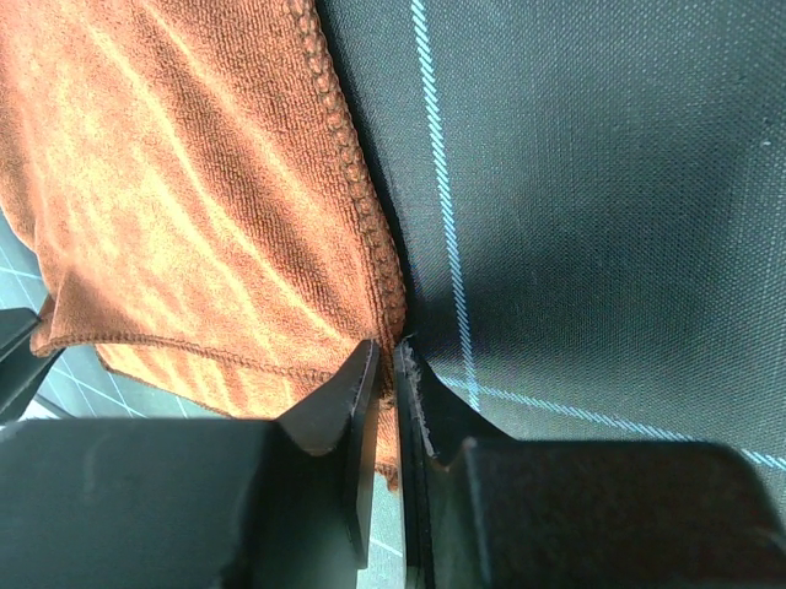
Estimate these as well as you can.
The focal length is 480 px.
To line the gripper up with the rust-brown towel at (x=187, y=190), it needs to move 7.3 cm to the left.
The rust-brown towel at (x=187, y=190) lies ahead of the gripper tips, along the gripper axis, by 5.8 cm.
